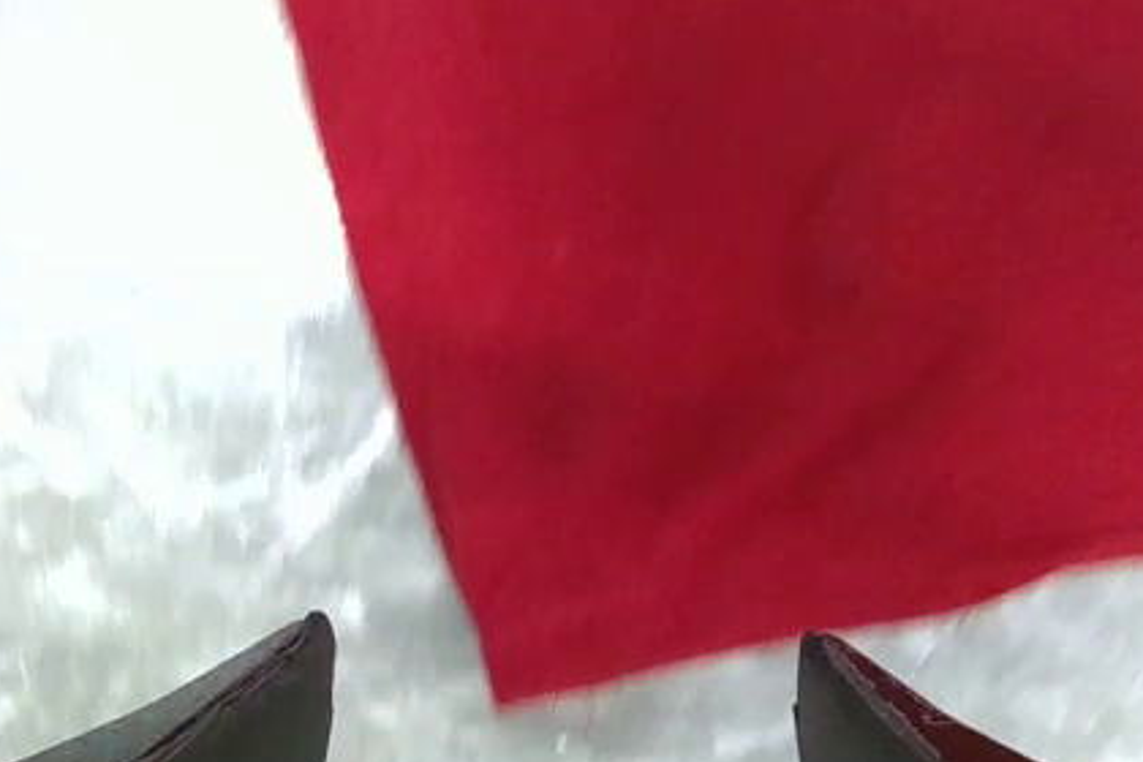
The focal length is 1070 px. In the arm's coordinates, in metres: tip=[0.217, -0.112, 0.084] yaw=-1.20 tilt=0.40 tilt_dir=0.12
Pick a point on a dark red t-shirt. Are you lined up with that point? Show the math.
Dark red t-shirt: at (861, 243)
Where the gripper would land: (542, 436)
Offset right in the picture: about 0.060 m
Offset up in the picture: about 0.039 m
Picture right, in the arm's axes = (cos(yaw), sin(yaw)) = (cos(-1.20), sin(-1.20)) = (0.362, -0.932)
Picture up, in the arm's axes = (-sin(yaw), cos(yaw)) = (0.932, 0.362)
Move = offset right * picture right + offset up * picture up = 0.060 * (0.362, -0.932) + 0.039 * (0.932, 0.362) = (0.058, -0.042) m
New position = tip + move = (0.217, -0.112) + (0.058, -0.042) = (0.275, -0.154) m
Length of the move = sqrt(0.058^2 + (-0.042)^2) = 0.072 m
Lined up (within 0.02 m)? 0.072 >= 0.02, so no
